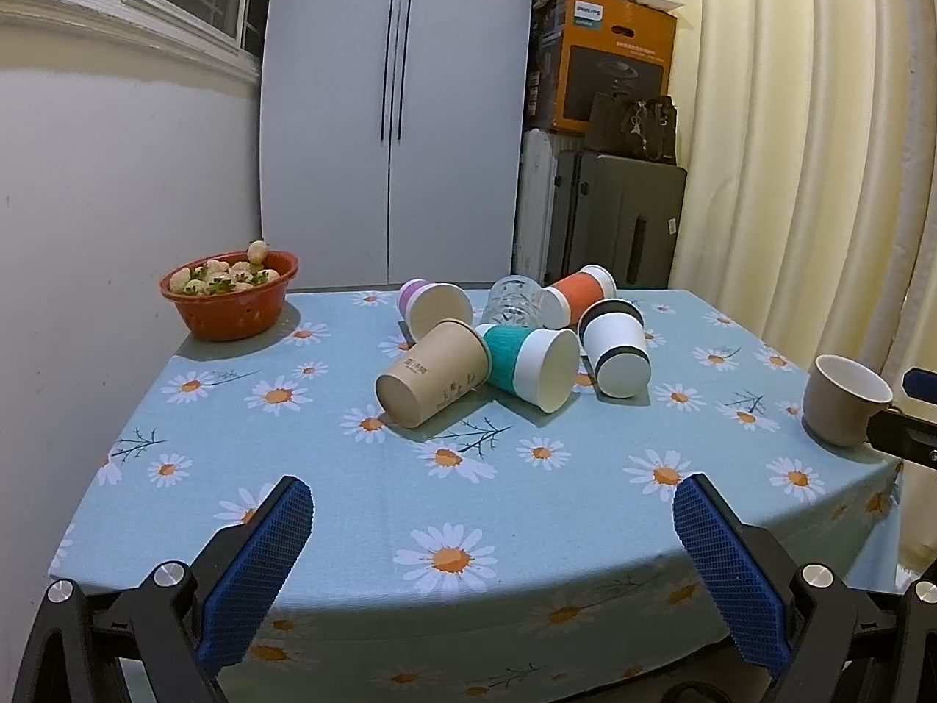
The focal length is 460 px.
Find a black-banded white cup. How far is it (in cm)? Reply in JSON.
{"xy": [612, 346], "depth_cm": 42.5}
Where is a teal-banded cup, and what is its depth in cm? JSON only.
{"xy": [531, 365], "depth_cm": 37.9}
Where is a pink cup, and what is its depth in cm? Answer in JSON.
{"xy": [436, 304], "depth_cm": 48.1}
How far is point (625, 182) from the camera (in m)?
1.282
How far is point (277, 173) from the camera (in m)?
1.470
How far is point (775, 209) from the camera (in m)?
1.027
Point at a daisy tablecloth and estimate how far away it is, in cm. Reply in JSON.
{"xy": [494, 510], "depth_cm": 29.7}
